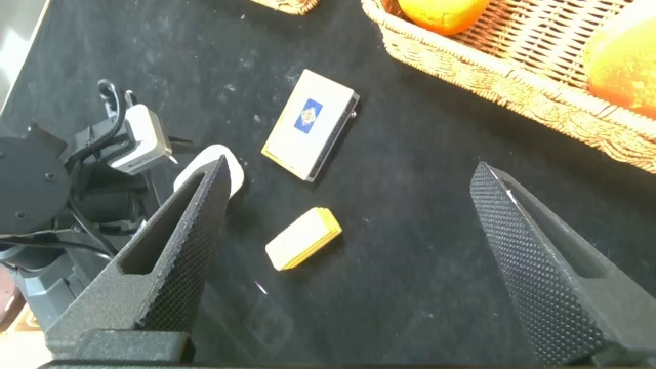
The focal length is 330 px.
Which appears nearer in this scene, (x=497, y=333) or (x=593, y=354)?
(x=593, y=354)

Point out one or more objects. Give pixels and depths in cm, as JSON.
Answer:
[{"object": "yellow block", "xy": [303, 238], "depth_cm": 30.2}, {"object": "card box", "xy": [310, 123], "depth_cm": 33.1}]

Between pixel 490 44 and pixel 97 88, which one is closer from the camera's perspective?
pixel 490 44

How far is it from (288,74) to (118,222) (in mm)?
225

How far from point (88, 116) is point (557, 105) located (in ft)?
2.00

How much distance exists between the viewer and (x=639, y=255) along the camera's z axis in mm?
224

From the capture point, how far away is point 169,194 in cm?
42.3

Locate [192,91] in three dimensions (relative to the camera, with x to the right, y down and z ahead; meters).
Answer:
(-0.172, -0.124, 0.428)

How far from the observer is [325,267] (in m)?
0.32

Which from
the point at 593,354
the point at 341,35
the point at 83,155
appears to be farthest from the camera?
the point at 341,35

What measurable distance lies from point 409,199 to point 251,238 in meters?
0.17

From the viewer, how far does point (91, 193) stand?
0.27 m

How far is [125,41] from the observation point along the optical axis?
500 mm

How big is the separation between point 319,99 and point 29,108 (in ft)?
1.99

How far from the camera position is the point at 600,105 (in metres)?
0.19

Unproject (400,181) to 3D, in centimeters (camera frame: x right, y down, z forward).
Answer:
(6.7, -0.6, 30.2)

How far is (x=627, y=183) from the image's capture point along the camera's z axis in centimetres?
23.1

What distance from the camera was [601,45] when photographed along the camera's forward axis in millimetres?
206
